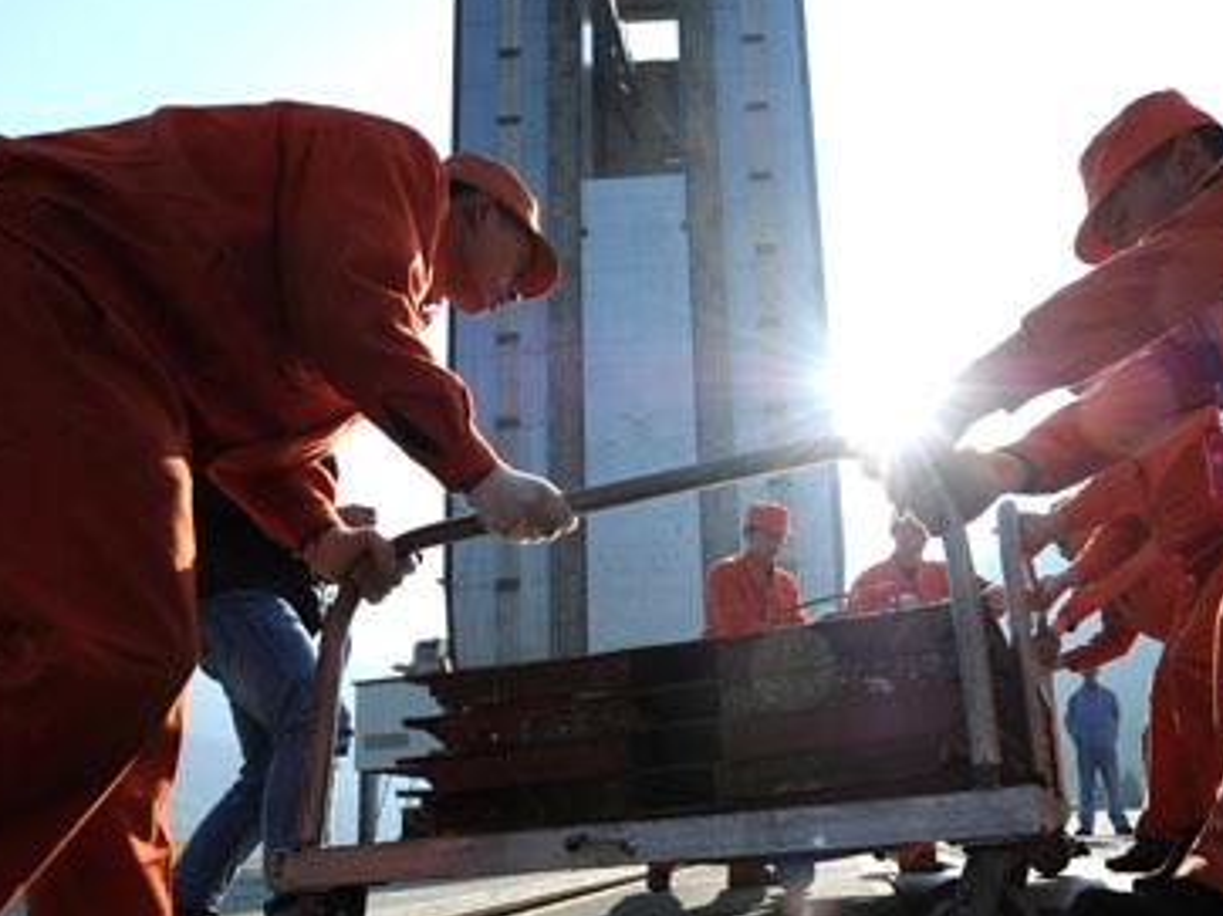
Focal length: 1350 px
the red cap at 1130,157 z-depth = 1.88 metres
